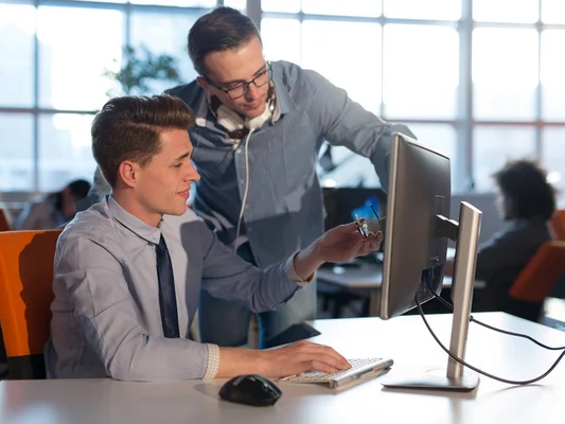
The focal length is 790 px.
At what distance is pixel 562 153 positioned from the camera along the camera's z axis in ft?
32.5

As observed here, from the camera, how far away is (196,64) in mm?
2063

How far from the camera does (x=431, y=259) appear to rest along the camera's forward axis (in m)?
1.32

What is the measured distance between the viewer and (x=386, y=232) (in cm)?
116

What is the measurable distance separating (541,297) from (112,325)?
2.80m

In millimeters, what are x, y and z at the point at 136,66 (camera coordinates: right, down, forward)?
(-1451, -1446, 7880)

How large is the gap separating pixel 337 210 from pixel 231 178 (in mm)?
2074

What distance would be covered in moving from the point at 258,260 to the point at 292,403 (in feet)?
3.73

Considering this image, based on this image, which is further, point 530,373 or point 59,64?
point 59,64

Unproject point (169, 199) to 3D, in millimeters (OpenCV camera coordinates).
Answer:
(-246, -26, 1721)

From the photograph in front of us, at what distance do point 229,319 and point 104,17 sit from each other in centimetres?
731

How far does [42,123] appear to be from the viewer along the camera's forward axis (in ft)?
28.8

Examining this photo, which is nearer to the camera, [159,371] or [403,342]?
[159,371]

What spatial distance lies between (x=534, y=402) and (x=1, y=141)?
8.35 meters

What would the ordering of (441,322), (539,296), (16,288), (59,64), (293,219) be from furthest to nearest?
(59,64) > (539,296) > (293,219) > (441,322) > (16,288)

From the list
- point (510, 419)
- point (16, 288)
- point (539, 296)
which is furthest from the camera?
point (539, 296)

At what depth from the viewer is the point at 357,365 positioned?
4.56 ft

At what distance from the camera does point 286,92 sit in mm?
2219

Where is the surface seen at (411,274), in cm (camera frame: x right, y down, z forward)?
(20, 10, 124)

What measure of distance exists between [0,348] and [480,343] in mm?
1954

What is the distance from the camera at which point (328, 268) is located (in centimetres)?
419

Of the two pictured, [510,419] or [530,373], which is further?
[530,373]

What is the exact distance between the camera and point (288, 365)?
136 centimetres
